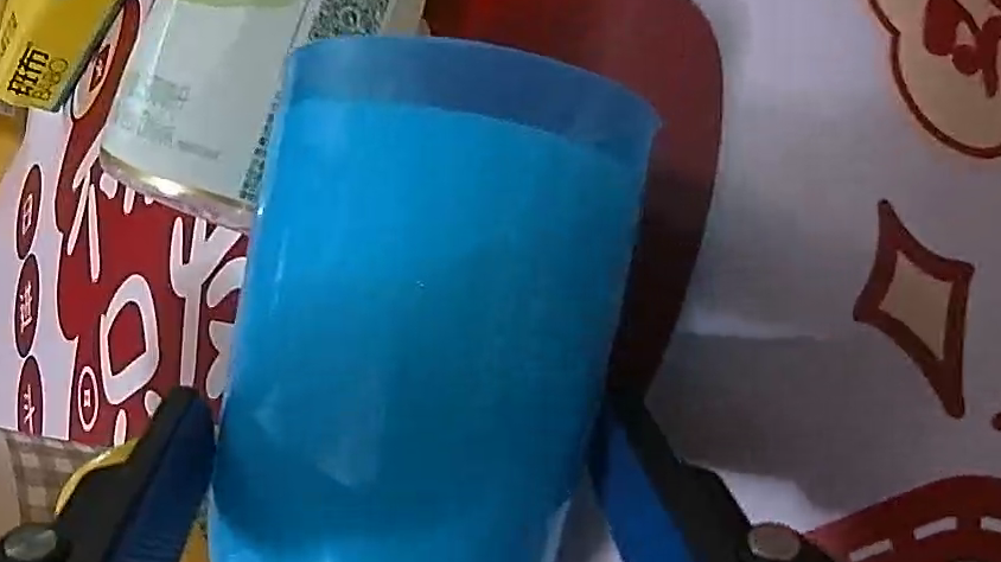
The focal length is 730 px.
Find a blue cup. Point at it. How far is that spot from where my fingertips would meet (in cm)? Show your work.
Where the fingertips would meet: at (405, 408), depth ~ 12.9 cm
Blue cup: at (453, 191), depth ~ 9.3 cm
Forward = object depth - fingertip depth = 9.3 - 12.9 = -3.6 cm
Right of the fingertips ~ 0.6 cm
Down from the fingertips ~ -3.9 cm
Distance = sqrt(forward**2 + right**2 + down**2) = sqrt((-3.6)**2 + 0.6**2 + (-3.9)**2) = 5.3 cm
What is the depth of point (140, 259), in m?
0.28
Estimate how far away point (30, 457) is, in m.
0.18
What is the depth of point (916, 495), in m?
0.08
